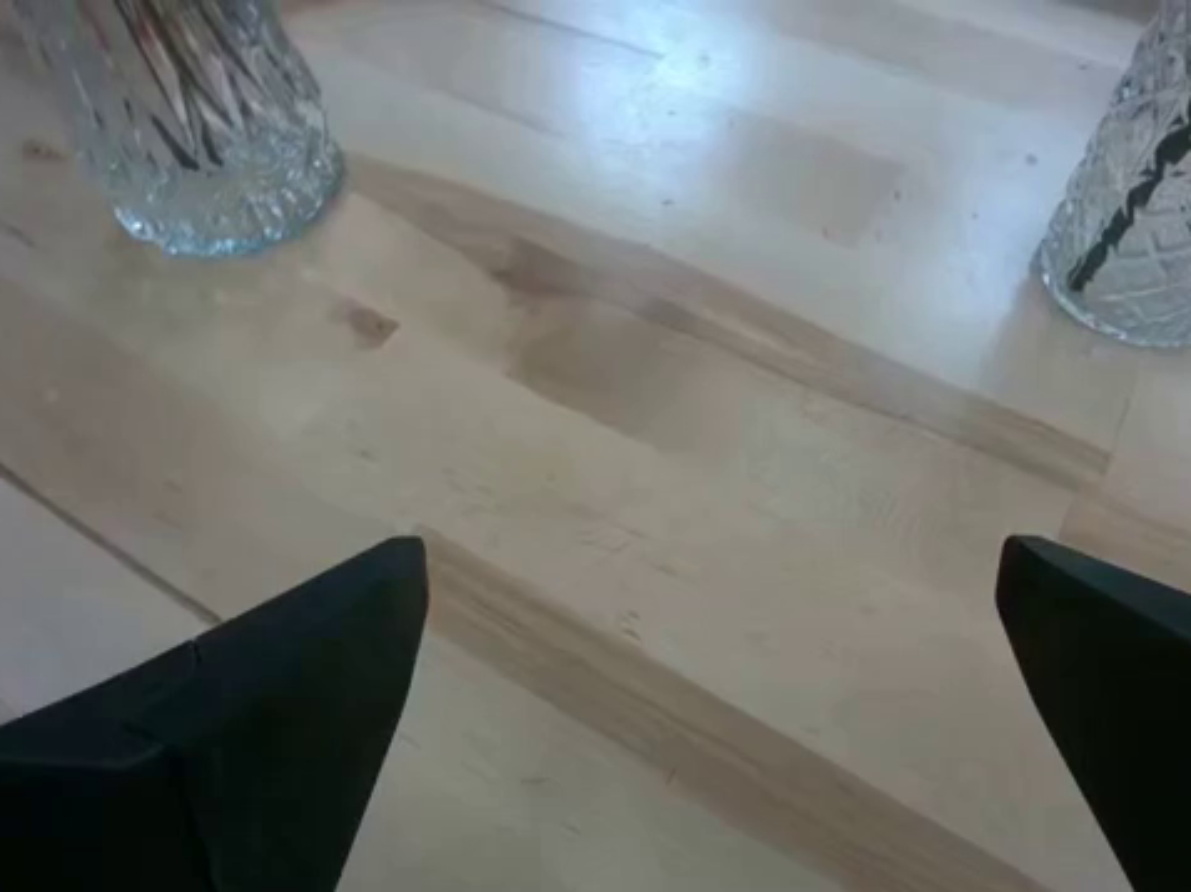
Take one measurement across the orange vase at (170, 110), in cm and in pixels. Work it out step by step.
True span: about 6.5 cm
Endpoints: (79, 154), (297, 50)
Span in pixels = sqrt((297 - 79)^2 + (154 - 50)^2) = 242 px
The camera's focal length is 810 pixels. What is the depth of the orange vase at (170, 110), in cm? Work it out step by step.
Distance = focal length * true span / span in pixels = 810 * 6.5 / 242 = 21.8 cm
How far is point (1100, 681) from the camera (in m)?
0.086
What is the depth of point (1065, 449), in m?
0.197
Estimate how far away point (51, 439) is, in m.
0.203
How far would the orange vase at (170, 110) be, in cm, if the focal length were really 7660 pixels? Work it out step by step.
Distance = focal length * true span / span in pixels = 7660 * 6.5 / 242 = 205.7 cm
